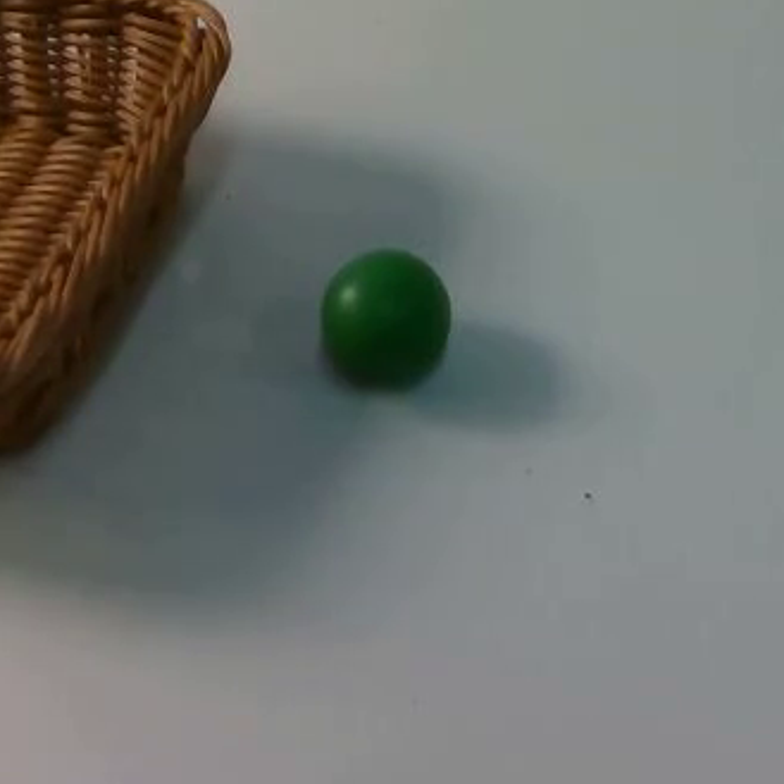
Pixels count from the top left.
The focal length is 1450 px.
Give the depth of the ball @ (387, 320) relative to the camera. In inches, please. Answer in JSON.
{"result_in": 18.5}
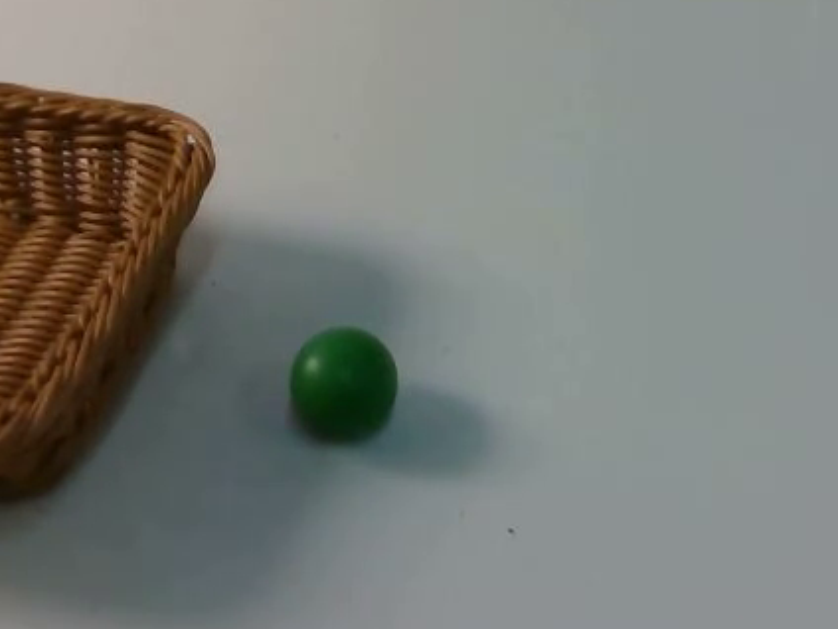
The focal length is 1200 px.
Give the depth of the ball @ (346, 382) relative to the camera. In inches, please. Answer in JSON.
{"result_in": 18.5}
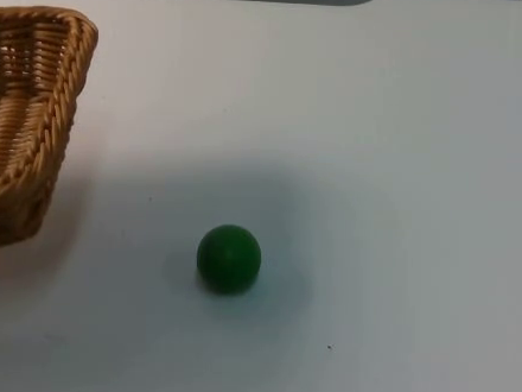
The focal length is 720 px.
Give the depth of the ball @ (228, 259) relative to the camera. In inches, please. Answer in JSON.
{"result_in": 18.5}
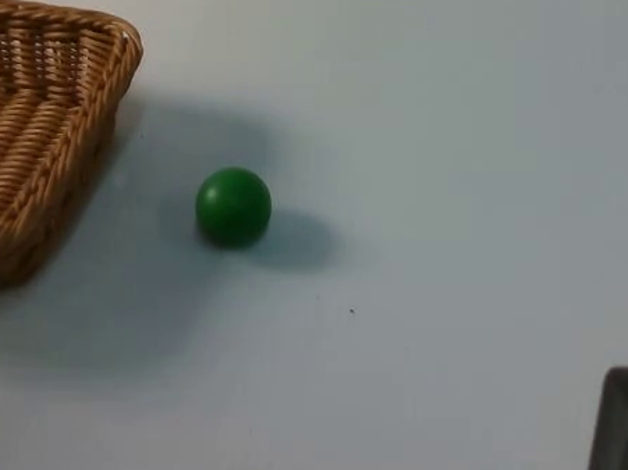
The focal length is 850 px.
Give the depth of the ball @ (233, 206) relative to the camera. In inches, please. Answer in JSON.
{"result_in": 18.5}
